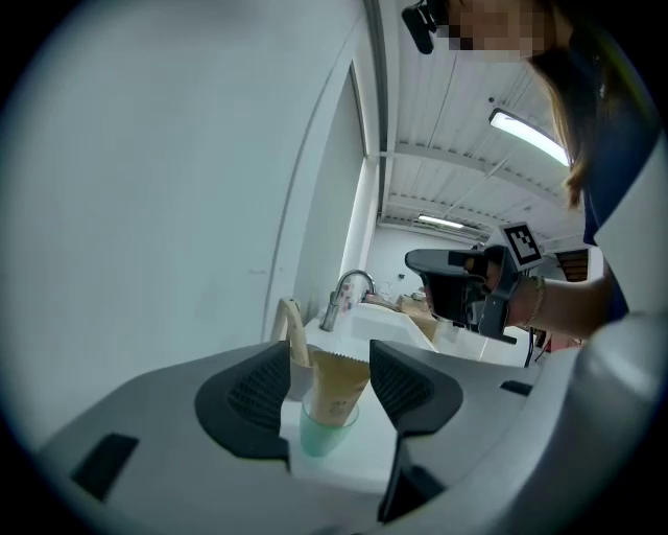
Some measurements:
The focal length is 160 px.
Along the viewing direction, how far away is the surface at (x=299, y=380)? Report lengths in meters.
0.263 meters
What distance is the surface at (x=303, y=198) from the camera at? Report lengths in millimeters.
334 millimeters
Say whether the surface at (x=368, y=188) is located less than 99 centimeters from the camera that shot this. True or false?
false
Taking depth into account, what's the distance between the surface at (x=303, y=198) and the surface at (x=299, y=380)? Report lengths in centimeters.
38.3 centimeters
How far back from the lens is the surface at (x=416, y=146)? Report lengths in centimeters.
187.5 centimeters
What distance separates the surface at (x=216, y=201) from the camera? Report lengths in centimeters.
15.0 centimeters
